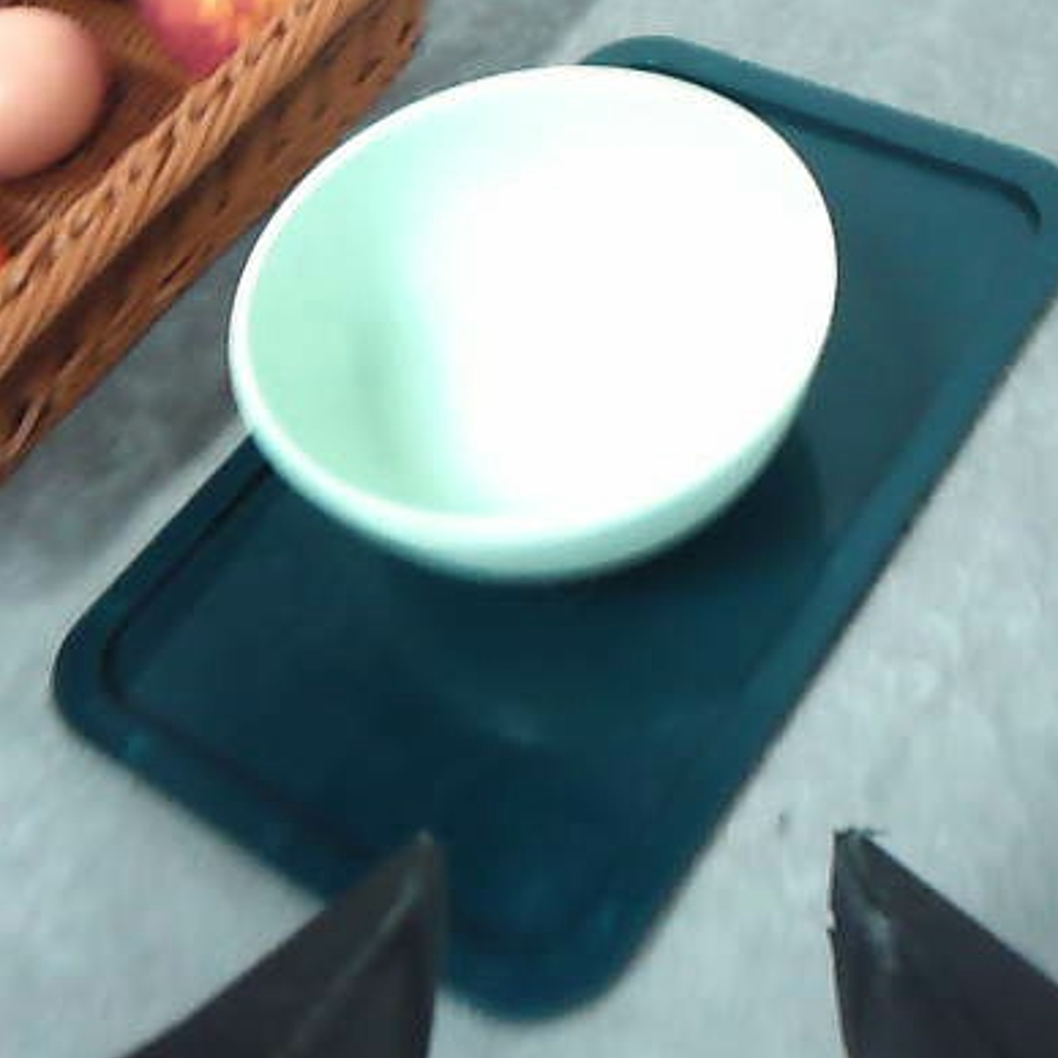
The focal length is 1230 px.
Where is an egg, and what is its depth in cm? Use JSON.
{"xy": [4, 94], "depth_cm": 35.7}
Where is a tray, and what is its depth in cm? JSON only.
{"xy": [331, 699], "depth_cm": 29.5}
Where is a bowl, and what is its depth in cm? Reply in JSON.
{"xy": [533, 323], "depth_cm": 32.2}
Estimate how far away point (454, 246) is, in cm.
31.1
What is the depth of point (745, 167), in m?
0.288
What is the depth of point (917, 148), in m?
0.351
